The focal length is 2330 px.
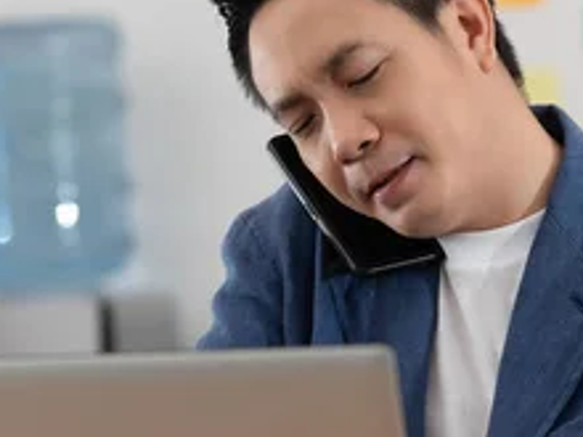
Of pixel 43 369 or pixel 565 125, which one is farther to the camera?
pixel 565 125

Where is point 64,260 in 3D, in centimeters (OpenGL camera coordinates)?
(-39, -7, -404)

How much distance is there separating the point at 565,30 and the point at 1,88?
3.29 feet

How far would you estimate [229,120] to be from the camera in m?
3.95

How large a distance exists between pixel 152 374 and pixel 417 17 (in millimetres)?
640

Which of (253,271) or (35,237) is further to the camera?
(35,237)

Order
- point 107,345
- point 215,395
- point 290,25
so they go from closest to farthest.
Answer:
point 215,395 → point 290,25 → point 107,345

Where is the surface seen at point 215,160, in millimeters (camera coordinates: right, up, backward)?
(-127, 98, -3954)

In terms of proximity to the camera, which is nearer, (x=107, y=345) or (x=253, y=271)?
(x=253, y=271)

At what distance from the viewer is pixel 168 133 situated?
13.0 ft

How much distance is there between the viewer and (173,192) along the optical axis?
13.0 ft

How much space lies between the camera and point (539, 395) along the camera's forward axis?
5.50 feet

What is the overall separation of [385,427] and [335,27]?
0.62 metres

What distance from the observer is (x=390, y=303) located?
71.4 inches

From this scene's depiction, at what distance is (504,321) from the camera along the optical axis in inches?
70.6

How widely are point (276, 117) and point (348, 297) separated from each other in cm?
17

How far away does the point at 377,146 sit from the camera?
1712mm

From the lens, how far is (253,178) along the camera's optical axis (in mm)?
3938

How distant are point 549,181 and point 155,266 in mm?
2199

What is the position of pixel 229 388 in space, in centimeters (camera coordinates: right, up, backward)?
(-3, -8, -115)

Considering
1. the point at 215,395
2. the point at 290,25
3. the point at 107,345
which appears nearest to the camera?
the point at 215,395

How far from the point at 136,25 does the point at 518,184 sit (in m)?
2.26

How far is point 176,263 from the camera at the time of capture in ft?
13.0
